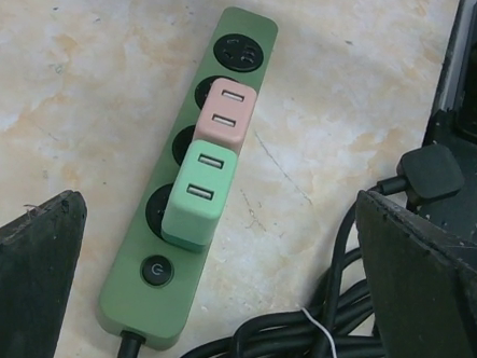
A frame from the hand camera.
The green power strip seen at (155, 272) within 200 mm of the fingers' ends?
Yes.
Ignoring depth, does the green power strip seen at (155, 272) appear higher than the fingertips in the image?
No.
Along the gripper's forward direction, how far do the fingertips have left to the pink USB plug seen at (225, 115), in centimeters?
8.7 cm.
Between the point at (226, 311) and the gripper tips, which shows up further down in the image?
The point at (226, 311).
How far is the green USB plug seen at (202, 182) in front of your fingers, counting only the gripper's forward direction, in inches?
1.8 in.
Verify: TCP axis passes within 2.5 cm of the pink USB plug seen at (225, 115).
No.
